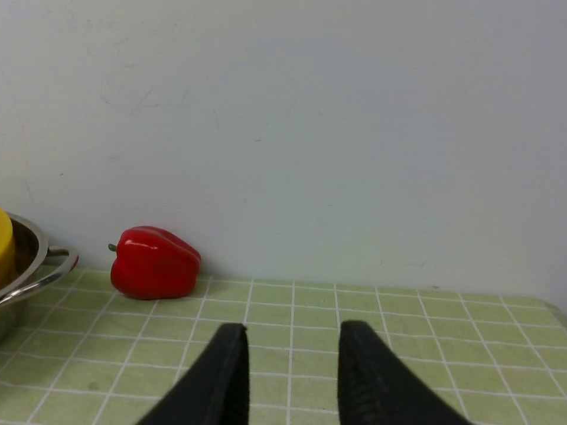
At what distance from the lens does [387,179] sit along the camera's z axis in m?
0.577

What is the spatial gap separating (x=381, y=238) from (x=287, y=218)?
0.108 meters

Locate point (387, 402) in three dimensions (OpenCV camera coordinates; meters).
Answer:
(0.016, 0.029, 0.082)

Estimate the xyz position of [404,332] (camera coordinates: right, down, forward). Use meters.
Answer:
(0.121, 0.120, 0.536)

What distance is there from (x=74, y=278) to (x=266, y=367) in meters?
0.263

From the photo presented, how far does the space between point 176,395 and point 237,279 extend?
1.768 feet

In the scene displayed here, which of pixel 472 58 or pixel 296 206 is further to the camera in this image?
pixel 296 206

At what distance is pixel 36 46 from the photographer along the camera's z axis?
542mm

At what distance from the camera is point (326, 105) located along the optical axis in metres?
0.551

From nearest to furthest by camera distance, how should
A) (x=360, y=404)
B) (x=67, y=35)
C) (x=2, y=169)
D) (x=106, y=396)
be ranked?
(x=360, y=404)
(x=106, y=396)
(x=67, y=35)
(x=2, y=169)

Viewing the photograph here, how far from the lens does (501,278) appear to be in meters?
0.616

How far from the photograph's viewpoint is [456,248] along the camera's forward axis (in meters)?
0.605

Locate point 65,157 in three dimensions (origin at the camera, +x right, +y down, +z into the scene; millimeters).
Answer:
(-237, -60, 582)

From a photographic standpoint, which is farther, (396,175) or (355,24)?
(396,175)

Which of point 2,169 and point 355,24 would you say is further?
point 2,169

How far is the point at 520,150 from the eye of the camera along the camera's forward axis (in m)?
0.560

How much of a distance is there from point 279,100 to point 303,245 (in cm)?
16.6

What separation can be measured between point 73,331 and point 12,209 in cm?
18.9

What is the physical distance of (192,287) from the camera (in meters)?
0.574

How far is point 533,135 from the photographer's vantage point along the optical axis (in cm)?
55.4

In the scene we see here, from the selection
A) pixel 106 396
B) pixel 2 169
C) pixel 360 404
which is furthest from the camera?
pixel 2 169

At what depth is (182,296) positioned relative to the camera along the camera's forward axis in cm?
57.3

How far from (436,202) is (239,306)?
0.790ft
